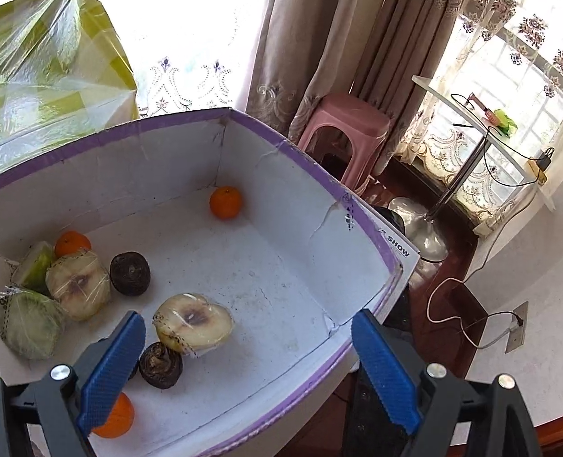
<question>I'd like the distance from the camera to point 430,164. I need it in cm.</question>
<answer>153.8</answer>
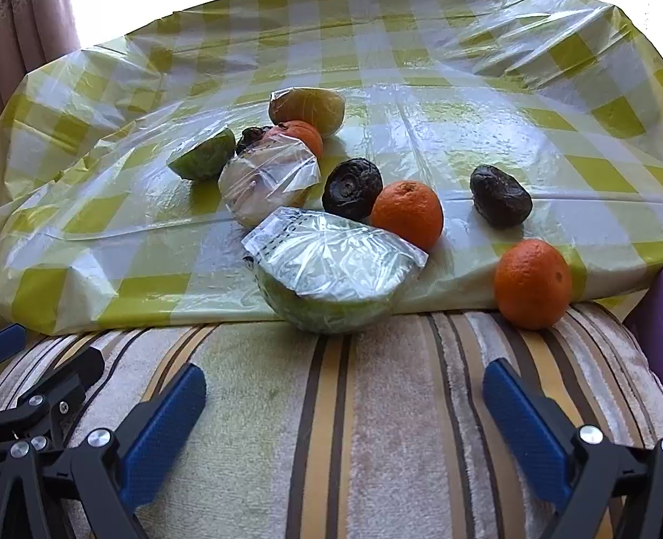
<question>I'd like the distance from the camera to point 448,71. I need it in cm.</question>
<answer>40.5</answer>
